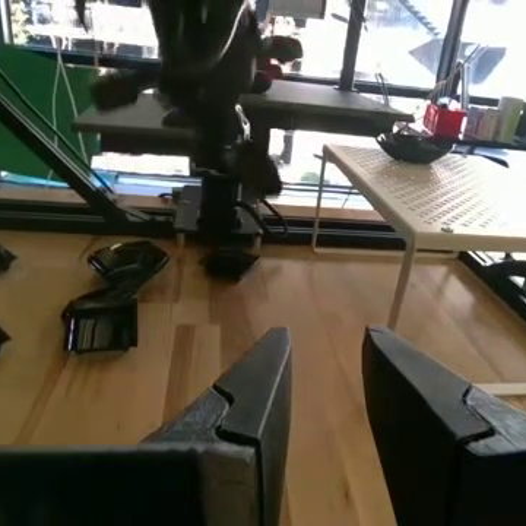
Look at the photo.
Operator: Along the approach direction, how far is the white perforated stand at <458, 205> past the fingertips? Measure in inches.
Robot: 12.6 inches
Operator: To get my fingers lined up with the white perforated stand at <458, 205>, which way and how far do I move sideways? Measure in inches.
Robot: right by 5.5 inches
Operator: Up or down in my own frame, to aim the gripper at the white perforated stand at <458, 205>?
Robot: down
